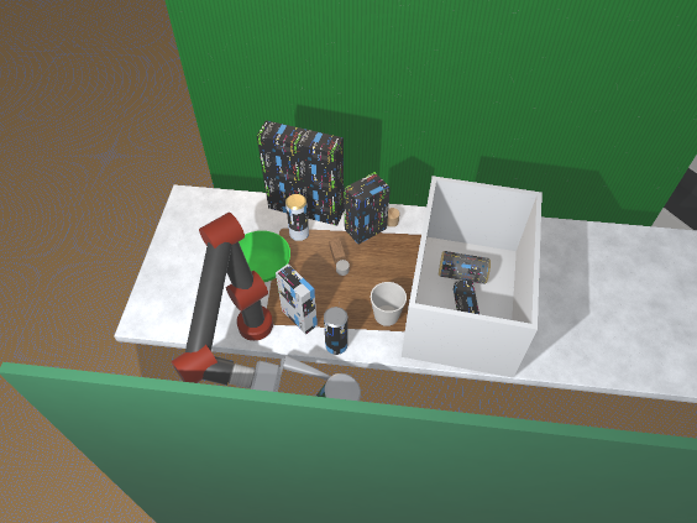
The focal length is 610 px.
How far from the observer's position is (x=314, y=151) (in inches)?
57.26

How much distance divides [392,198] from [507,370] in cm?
89.5

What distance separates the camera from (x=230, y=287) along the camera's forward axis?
1.310m

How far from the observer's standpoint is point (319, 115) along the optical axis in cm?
184.3

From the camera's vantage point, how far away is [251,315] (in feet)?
4.527

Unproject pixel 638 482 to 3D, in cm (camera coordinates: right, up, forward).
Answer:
(53.2, -40.6, 110.6)

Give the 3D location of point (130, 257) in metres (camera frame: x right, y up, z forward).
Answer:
(-0.990, 0.017, 2.750)

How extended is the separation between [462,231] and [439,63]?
18.41 inches

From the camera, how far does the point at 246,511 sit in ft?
5.356

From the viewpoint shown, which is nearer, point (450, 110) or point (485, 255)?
point (485, 255)

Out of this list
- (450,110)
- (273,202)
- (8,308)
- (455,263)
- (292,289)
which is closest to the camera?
(292,289)

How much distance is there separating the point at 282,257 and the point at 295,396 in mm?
610

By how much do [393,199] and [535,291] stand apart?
36.06 inches

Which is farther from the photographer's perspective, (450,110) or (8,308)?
(8,308)

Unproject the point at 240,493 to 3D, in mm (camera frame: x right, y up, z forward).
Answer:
(-268, -576, 1496)

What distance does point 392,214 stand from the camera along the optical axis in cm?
163.0

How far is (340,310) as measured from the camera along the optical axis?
1335 mm

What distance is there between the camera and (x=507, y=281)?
1.540 metres

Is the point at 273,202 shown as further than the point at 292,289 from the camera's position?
Yes

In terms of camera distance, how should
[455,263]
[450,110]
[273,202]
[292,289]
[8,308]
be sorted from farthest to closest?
[8,308]
[450,110]
[273,202]
[455,263]
[292,289]

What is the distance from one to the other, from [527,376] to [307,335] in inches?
20.50

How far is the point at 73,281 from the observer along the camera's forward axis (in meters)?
2.673

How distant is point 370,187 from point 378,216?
0.099 metres
